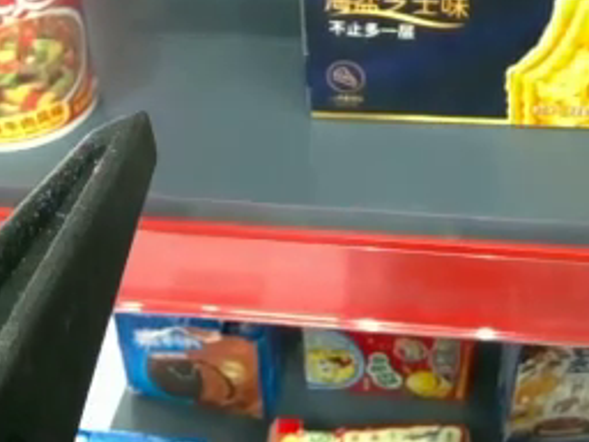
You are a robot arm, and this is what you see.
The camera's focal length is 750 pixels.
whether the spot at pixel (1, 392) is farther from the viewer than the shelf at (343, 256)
No.
